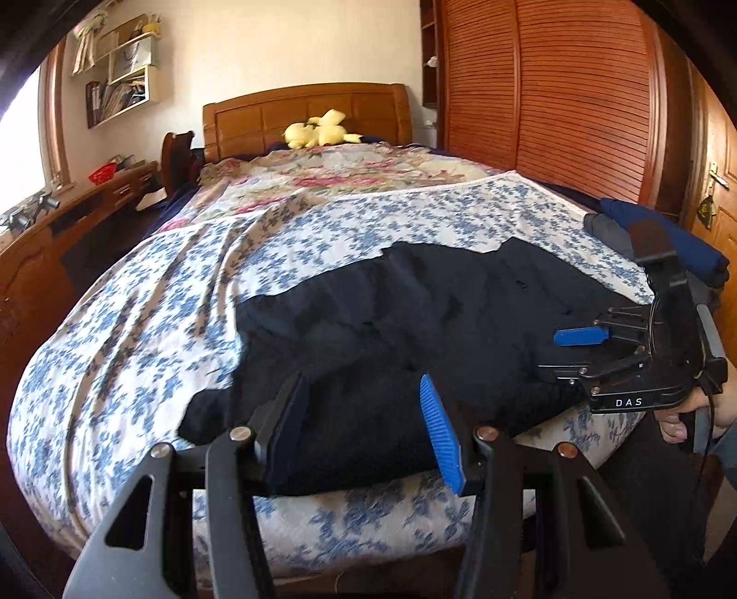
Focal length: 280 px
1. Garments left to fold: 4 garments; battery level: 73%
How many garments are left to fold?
4 garments
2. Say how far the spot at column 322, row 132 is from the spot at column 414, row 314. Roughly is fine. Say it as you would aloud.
One hundred sixty-seven centimetres
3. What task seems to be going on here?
Folding a dark garment
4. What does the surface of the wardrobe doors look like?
The wardrobe doors have horizontal slats running across them.
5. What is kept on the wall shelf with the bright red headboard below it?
The headboard is brown wood, not red; the shelf holds books.
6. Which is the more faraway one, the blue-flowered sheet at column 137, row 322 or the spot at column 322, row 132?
The spot at column 322, row 132
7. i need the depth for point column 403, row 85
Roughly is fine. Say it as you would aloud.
One hundred sixty-three centimetres
